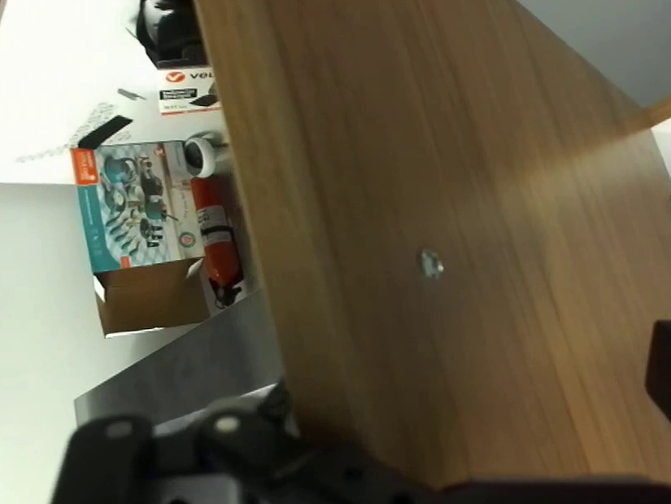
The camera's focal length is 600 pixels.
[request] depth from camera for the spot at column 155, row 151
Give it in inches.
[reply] about 60.5 in
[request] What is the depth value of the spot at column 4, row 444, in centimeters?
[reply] about 144.3 cm
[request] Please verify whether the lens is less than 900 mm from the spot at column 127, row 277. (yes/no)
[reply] no
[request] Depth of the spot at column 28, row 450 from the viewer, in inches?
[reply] about 57.3 in
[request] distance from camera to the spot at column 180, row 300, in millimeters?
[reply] about 1551 mm
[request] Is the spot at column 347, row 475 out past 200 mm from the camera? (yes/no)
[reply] no
